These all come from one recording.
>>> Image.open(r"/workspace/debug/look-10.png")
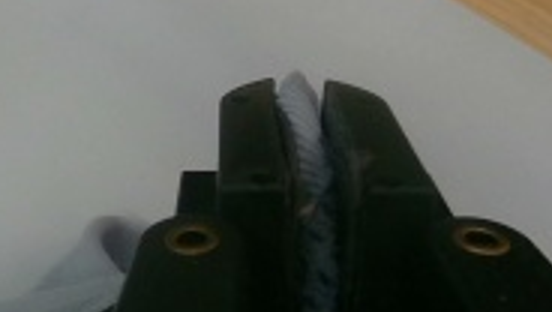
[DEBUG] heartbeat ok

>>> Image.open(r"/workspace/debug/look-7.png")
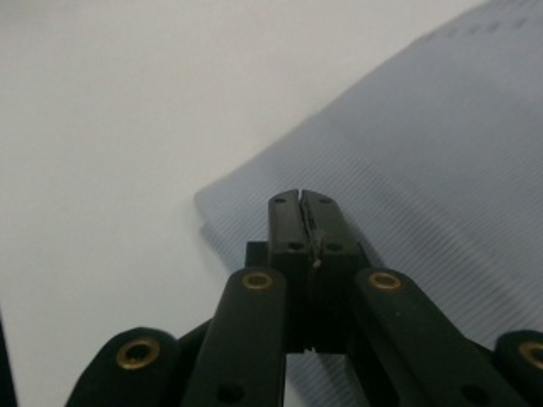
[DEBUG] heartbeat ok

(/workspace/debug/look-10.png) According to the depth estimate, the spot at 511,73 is 0.229 metres from the camera.
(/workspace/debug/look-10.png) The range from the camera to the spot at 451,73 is 0.227 metres.
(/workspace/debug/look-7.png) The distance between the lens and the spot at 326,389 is 0.093 metres.
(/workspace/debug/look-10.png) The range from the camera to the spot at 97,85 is 0.215 metres.
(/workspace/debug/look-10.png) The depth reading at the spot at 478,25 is 0.238 metres.
